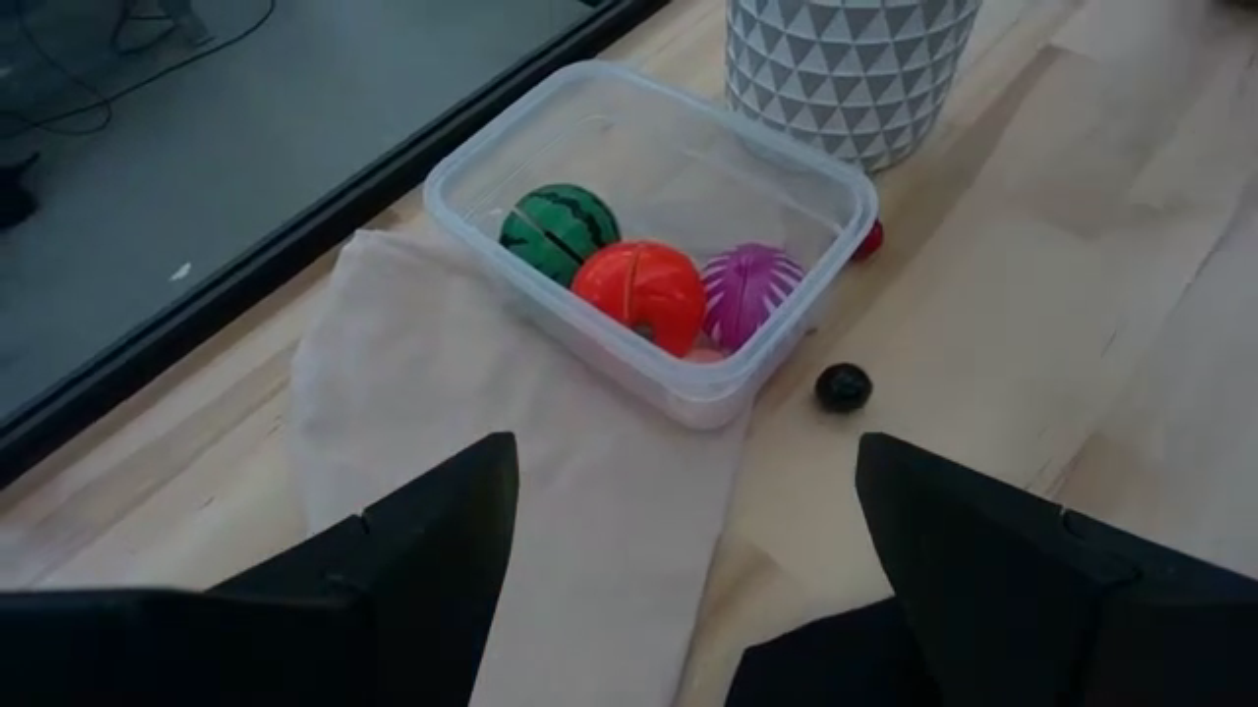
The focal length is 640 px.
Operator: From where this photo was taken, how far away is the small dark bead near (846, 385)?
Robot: about 29.1 cm
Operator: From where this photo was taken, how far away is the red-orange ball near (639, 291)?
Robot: about 26.5 cm
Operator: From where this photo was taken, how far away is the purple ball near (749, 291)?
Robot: about 28.5 cm
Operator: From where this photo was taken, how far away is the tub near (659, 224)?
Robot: about 37.1 cm
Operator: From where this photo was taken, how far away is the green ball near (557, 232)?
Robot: about 29.8 cm
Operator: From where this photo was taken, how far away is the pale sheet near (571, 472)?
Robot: about 29.4 cm
